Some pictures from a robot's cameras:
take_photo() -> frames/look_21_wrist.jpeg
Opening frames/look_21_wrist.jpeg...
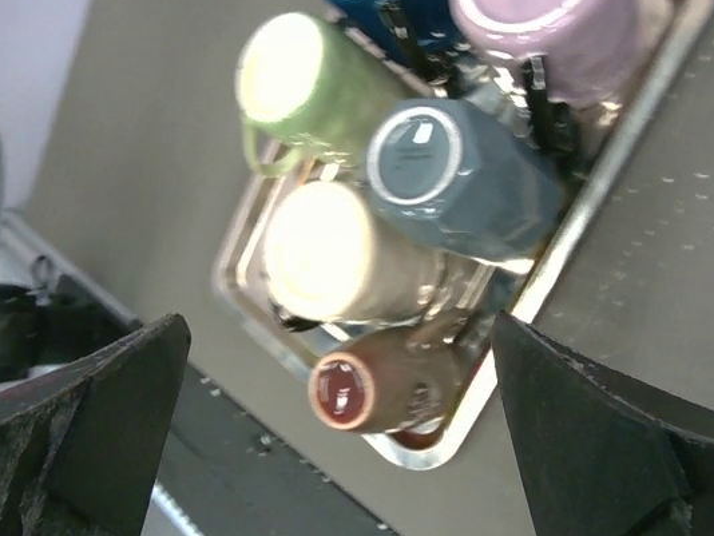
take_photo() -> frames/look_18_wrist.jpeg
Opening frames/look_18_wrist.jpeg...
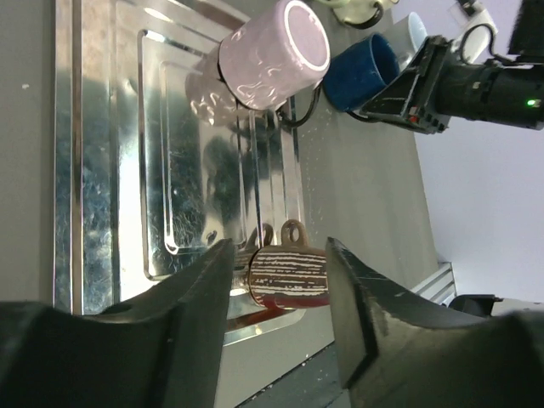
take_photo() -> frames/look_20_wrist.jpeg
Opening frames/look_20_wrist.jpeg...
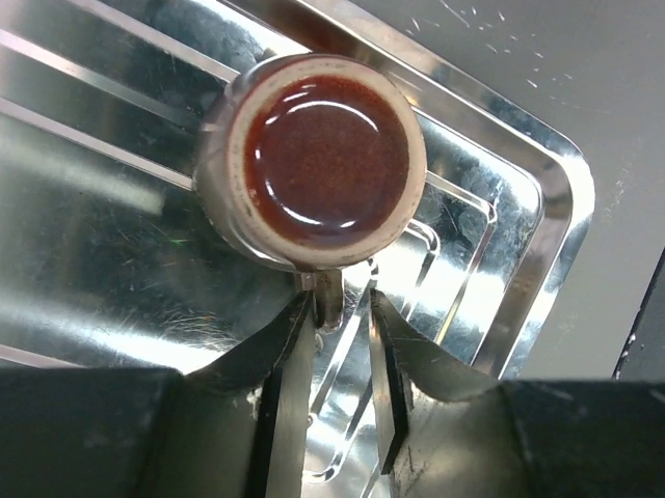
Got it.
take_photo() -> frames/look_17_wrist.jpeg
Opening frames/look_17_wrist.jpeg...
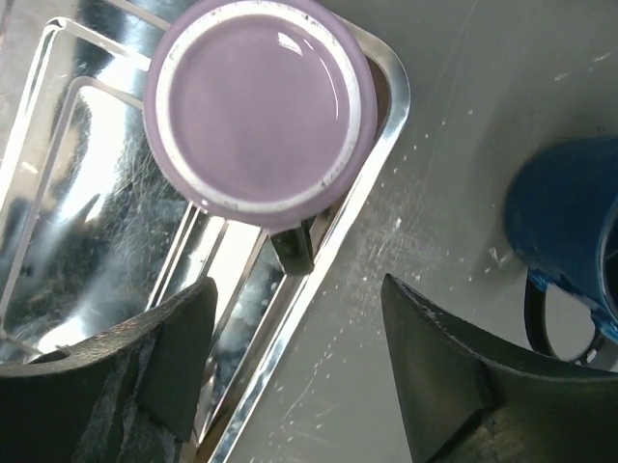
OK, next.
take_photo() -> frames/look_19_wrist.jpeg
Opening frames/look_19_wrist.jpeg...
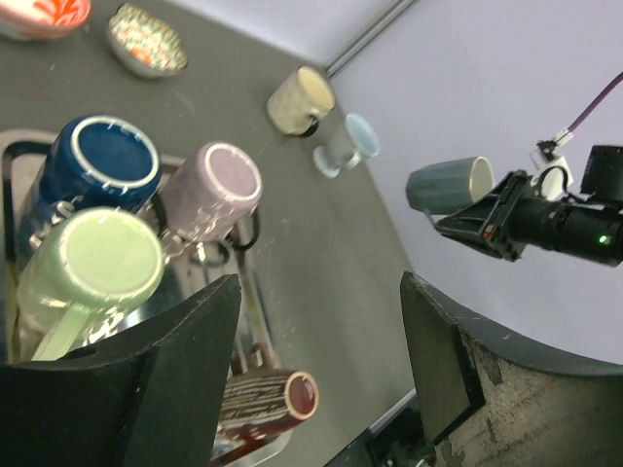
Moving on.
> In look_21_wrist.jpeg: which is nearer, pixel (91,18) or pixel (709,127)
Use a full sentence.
Checking pixel (91,18) against pixel (709,127), the one with less depth is pixel (709,127).
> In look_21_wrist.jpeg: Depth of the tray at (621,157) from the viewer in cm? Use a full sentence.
Looking through the camera, the tray at (621,157) is about 29.0 centimetres away.
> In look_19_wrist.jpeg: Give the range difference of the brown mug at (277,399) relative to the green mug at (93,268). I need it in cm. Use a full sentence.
The extra depth of the brown mug at (277,399) over the green mug at (93,268) is 7.4 centimetres.
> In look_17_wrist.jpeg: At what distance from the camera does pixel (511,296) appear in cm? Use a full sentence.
The range from the camera to pixel (511,296) is 24.0 centimetres.
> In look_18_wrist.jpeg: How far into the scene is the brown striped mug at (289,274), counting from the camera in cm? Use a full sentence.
Relative to the camera, the brown striped mug at (289,274) sits at a depth of 30.9 centimetres.
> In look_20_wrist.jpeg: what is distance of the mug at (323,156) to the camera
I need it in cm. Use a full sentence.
The mug at (323,156) appears at a camera distance of 9.2 centimetres.
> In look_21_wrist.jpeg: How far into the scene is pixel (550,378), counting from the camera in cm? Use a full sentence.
Pixel (550,378) is at a depth of 10.8 centimetres.
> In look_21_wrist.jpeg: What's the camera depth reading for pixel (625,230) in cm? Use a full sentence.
The image puts pixel (625,230) at a depth of 29.4 centimetres.
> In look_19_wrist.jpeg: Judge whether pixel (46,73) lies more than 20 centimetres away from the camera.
yes
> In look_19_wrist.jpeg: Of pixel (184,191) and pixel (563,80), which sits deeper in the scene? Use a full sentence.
Depth comparison of pixel (184,191) and pixel (563,80): the farther is pixel (563,80).
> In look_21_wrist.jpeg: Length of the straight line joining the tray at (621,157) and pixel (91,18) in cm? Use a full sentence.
The real-world distance between the tray at (621,157) and pixel (91,18) is approximately 66.3 centimetres.
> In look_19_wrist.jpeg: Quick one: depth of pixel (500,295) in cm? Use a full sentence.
Looking through the camera, pixel (500,295) is about 75.4 centimetres away.
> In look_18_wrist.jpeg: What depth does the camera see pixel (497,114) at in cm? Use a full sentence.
Relative to the camera, pixel (497,114) sits at a depth of 34.1 centimetres.
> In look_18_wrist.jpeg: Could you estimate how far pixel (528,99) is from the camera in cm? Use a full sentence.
The z-distance from the camera to pixel (528,99) is 31.7 centimetres.
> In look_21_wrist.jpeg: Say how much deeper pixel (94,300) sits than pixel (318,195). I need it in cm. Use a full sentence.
The camera's distance to pixel (94,300) is greater than its distance to pixel (318,195) by 26.6 centimetres.
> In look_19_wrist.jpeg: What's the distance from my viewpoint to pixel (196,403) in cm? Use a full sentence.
The camera is separated from pixel (196,403) by 9.9 centimetres.
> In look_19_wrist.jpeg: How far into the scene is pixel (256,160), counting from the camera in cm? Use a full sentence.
From the lens, pixel (256,160) is about 58.4 centimetres away.
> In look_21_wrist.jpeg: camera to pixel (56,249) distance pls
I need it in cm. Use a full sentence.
Pixel (56,249) sits 64.7 centimetres from the camera.
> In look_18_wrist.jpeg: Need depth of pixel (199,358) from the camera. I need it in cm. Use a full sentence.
Pixel (199,358) appears at a camera distance of 9.0 centimetres.
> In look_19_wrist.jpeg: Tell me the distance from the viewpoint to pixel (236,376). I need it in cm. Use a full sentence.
Measured from the camera, pixel (236,376) is 40.3 centimetres away.
